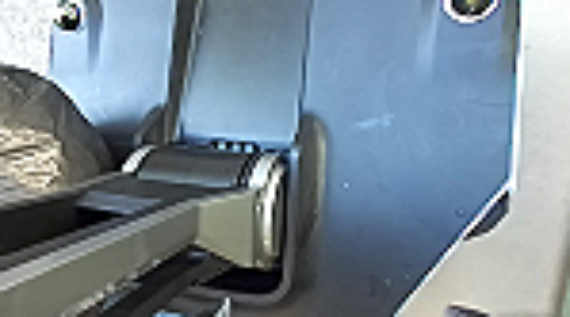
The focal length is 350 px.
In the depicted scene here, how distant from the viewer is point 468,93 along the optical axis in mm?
376

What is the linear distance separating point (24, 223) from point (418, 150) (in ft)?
1.190

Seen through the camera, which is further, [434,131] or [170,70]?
[170,70]

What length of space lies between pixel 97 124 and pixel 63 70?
0.358 ft

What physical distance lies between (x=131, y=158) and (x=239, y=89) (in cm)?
17.6

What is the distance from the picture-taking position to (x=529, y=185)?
598mm

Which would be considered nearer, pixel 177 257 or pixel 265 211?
pixel 177 257

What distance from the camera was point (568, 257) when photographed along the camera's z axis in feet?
1.948

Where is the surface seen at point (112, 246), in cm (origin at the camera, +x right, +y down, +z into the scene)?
(-9.1, 4.7, 18.3)

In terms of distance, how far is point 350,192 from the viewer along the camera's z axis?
0.400m

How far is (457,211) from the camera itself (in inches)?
14.70

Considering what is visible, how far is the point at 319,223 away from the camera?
0.403m

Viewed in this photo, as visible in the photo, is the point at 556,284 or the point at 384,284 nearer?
the point at 384,284

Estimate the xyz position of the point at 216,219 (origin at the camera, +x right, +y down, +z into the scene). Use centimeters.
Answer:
(-5.7, 5.1, 28.8)

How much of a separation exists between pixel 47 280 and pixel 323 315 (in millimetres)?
319

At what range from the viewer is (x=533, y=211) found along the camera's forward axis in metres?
0.601

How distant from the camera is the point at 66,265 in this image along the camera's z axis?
156 millimetres

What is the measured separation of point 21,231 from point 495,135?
16.90 inches

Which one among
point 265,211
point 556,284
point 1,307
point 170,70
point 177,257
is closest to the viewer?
point 1,307

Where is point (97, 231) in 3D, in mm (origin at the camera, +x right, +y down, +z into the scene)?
(-103, 40, 190)

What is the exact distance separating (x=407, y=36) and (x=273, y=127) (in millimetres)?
197

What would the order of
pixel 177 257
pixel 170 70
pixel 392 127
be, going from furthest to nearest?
pixel 170 70 > pixel 392 127 > pixel 177 257

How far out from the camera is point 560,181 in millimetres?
586
